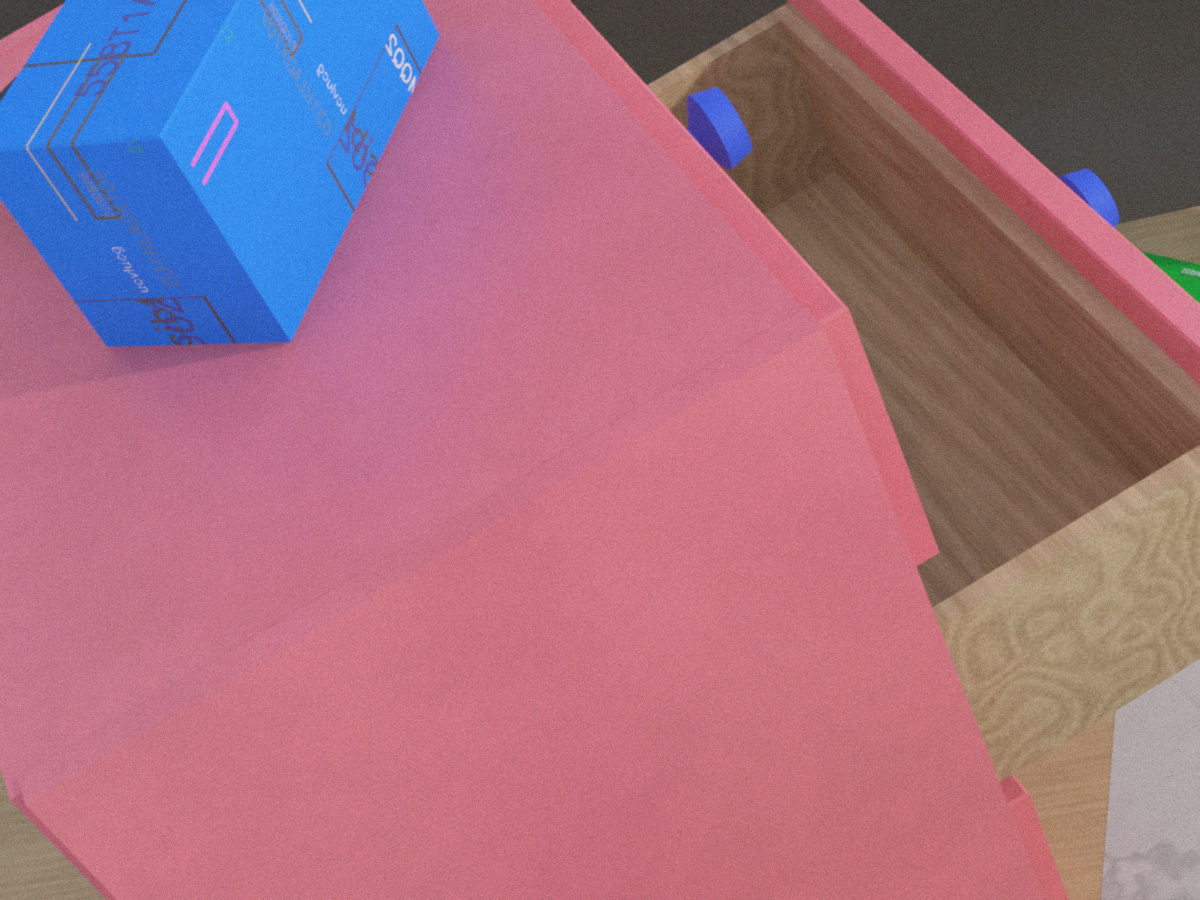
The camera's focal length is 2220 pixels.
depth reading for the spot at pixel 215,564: 57 centimeters
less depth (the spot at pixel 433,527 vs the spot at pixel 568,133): the spot at pixel 433,527
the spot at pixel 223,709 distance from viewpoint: 55 centimeters
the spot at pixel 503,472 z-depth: 56 centimeters
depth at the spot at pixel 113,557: 59 centimeters
